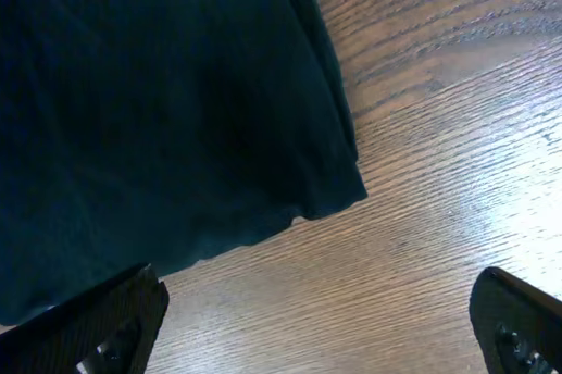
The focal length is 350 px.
Prompt: What lateral offset do the fingertips have to make up to be aligned with the dark cloth at <164, 134>?
1) right: 6 cm 2) left: 6 cm
Response: 2) left: 6 cm

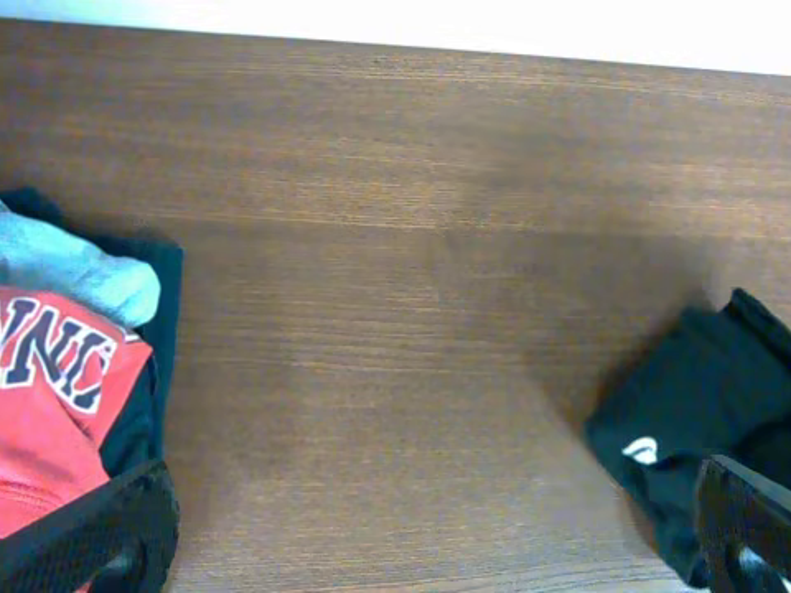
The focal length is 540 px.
Prompt: What lateral offset do the fingertips have to make up to be aligned with the red lettered shirt at <27, 364>?
1) left: 19 cm 2) right: 19 cm
Response: 1) left: 19 cm

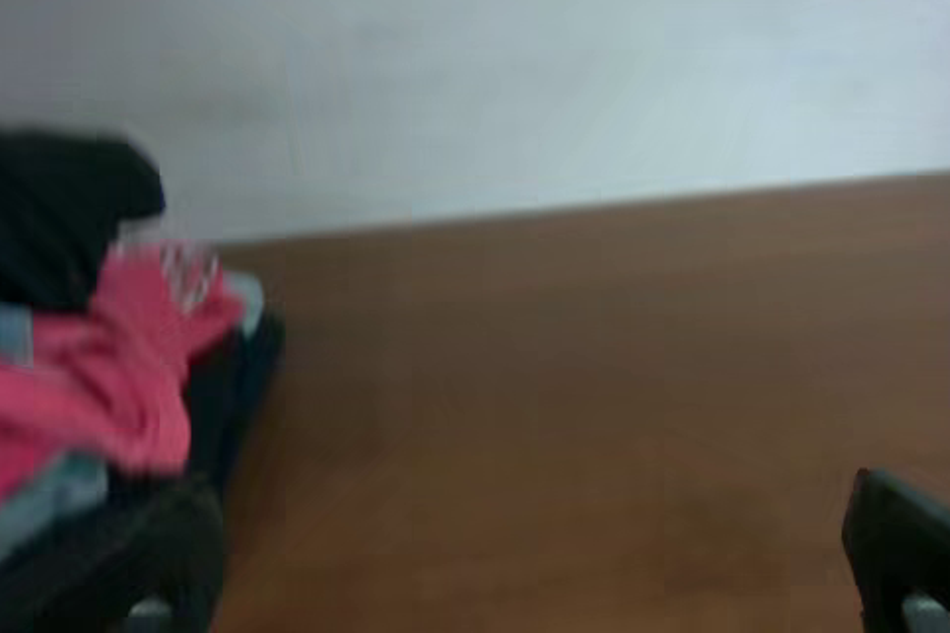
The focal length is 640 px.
Prompt: What lateral offset do the fingertips have to make up to be aligned with the dark cloth at <22, 198>?
1) right: 23 cm 2) left: 23 cm
Response: 2) left: 23 cm

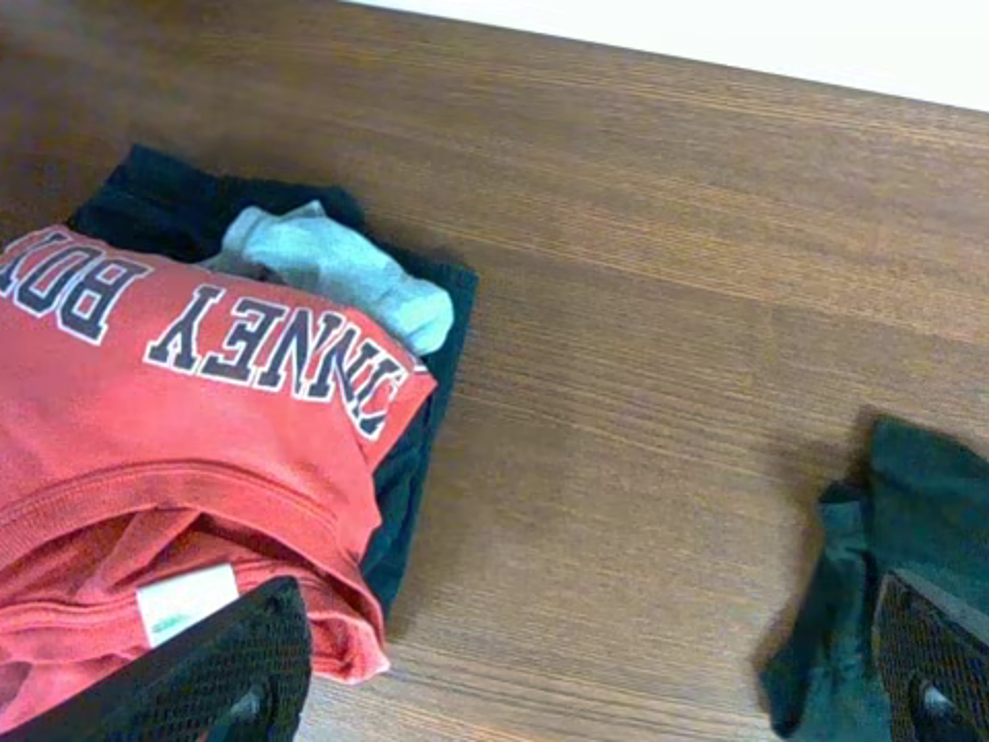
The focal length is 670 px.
Prompt: What lateral offset do the fingertips have to make up to be aligned with the dark cloth at <946, 522>?
1) right: 19 cm 2) left: 19 cm
Response: 1) right: 19 cm

